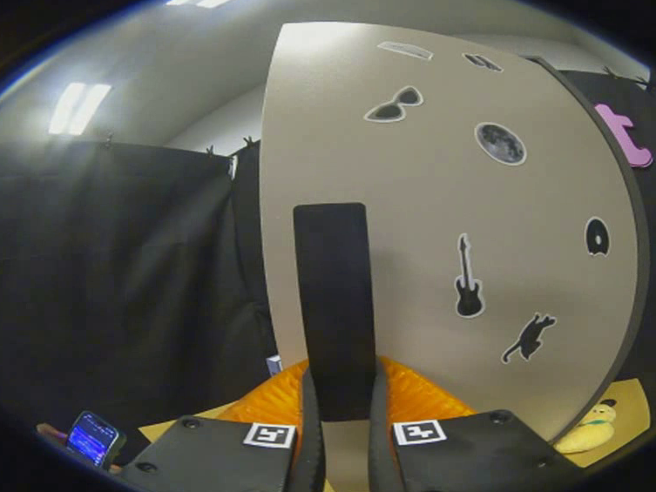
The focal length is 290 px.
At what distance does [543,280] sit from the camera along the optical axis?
0.153 m

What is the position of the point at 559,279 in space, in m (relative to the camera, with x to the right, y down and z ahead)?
(0.163, 0.024, 0.151)

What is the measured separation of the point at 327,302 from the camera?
0.430ft

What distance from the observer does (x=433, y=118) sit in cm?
16.9

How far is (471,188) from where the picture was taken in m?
0.164

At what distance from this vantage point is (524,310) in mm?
154

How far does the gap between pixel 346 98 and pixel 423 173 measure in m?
0.083

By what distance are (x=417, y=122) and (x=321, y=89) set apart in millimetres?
75

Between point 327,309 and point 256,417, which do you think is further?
point 327,309

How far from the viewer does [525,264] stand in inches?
6.15

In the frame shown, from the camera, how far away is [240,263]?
1377 mm

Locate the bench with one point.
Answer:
(629, 402)

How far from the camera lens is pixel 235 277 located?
4.369 ft

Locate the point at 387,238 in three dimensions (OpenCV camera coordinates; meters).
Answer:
(0.035, -0.006, 0.168)

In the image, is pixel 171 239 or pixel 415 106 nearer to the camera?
pixel 415 106

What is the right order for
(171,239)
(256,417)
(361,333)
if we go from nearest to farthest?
1. (256,417)
2. (361,333)
3. (171,239)

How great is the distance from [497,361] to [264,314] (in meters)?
1.237

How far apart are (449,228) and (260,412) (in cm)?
15.3
